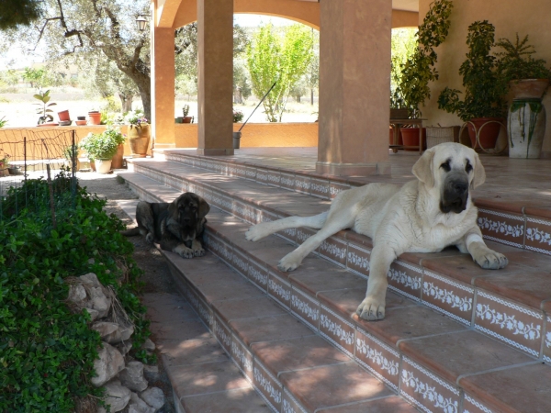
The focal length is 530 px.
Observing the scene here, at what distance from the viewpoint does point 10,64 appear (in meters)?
19.4

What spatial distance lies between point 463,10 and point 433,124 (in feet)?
7.15

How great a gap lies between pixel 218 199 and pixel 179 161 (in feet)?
16.3

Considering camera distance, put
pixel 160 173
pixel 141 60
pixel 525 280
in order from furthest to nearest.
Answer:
pixel 141 60, pixel 160 173, pixel 525 280

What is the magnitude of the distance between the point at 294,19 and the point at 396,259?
12.9 m

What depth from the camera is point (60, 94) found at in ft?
186

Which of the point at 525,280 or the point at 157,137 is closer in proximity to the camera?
the point at 525,280

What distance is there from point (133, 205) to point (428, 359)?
7.25 m

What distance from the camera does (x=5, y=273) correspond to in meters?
2.83

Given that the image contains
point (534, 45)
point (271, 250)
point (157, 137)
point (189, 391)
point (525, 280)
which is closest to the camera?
point (525, 280)

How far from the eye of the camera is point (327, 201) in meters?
5.22

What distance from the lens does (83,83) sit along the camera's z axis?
39.7m

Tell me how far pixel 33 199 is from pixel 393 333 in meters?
3.80

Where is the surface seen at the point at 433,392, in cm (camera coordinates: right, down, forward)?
(66, 77, 219)

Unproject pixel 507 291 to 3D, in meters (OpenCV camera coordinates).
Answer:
(1.03, 0.38, 2.35)

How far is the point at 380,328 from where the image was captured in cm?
253

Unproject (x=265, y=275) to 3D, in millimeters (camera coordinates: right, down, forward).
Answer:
(-72, 516, 3924)

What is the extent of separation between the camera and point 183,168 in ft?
32.5

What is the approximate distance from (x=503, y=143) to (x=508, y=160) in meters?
1.59

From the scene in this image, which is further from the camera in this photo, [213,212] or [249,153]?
[249,153]

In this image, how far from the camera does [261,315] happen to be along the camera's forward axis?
3482mm

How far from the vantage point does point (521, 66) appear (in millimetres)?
7918
